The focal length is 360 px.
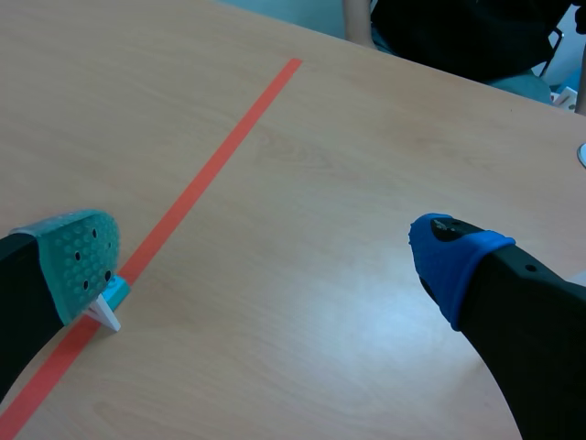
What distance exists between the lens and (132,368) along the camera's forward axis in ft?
1.011

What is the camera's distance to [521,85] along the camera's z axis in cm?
78.0

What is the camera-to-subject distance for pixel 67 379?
29.8 centimetres

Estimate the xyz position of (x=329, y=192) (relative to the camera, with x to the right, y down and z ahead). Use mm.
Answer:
(37, -32, 435)

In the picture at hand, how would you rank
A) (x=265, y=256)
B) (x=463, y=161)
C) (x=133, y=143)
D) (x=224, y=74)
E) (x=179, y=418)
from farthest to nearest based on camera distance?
(x=224, y=74), (x=463, y=161), (x=133, y=143), (x=265, y=256), (x=179, y=418)

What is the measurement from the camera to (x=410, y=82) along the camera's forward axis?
22.51 inches

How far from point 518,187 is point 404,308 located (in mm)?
250

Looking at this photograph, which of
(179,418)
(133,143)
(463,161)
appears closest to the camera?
(179,418)

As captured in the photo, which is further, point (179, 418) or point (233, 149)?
point (233, 149)

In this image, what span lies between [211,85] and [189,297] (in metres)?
0.325

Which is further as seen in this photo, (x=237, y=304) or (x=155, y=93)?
(x=155, y=93)

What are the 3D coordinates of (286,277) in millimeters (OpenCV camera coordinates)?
(-13, 61, 369)

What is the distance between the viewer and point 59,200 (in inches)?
15.49

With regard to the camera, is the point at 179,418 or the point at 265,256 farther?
the point at 265,256

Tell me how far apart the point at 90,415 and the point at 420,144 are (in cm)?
47.7

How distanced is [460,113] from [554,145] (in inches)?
5.65

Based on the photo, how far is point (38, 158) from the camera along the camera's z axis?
423 millimetres

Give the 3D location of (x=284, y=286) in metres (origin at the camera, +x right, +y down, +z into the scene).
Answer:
(-0.015, 0.069, 0.363)

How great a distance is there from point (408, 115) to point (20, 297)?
1.740 feet

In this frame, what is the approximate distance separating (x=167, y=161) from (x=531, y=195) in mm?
468

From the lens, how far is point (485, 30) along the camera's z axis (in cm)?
70.5

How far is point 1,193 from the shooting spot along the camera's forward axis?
0.391 meters

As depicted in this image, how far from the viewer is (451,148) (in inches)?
19.56
